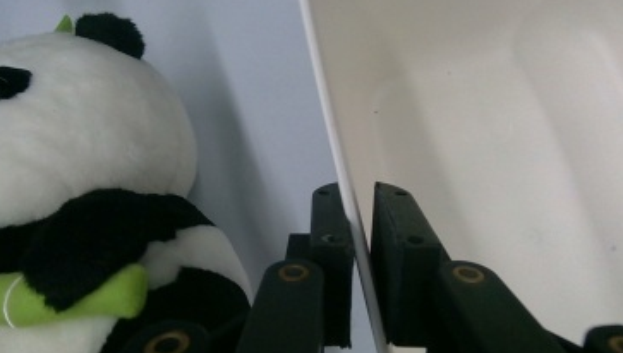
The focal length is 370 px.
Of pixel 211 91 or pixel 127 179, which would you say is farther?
pixel 211 91

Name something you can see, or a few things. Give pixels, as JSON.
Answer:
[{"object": "thin white wall", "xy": [347, 211]}]

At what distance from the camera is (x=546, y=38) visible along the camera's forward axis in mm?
216

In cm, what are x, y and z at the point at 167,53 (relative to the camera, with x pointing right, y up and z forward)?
(-10.1, 8.6, 26.7)

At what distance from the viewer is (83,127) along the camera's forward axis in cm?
15.8

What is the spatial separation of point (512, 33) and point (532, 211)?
106 millimetres

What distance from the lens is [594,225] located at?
207 millimetres

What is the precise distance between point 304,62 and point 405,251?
0.654ft

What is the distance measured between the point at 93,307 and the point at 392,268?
0.359 feet

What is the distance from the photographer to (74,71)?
166 millimetres

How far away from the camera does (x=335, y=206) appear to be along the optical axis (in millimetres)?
93

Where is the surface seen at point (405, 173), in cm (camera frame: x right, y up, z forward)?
(5.8, 0.1, 22.6)

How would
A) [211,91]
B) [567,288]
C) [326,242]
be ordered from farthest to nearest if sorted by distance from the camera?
[211,91] → [567,288] → [326,242]

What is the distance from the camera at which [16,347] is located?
0.138m

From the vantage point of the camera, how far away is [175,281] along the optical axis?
151mm

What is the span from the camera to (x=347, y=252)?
75 millimetres

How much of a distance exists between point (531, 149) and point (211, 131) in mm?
201

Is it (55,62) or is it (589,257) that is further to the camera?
(589,257)
